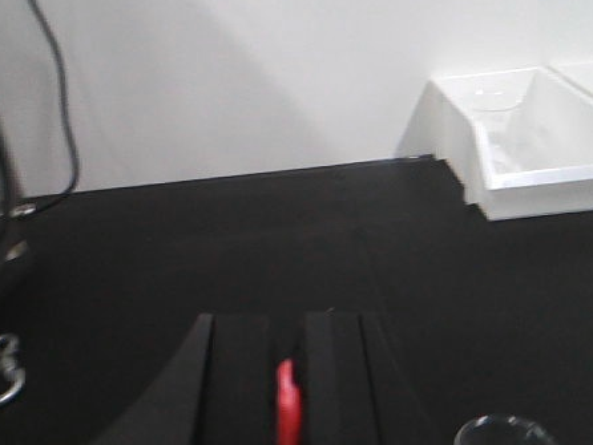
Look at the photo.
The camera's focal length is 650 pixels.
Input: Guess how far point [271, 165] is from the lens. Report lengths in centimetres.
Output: 92.3 cm
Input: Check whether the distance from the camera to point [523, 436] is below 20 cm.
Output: no
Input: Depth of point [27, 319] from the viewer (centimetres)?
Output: 66.2 cm
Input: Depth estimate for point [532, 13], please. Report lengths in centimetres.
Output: 85.4 cm
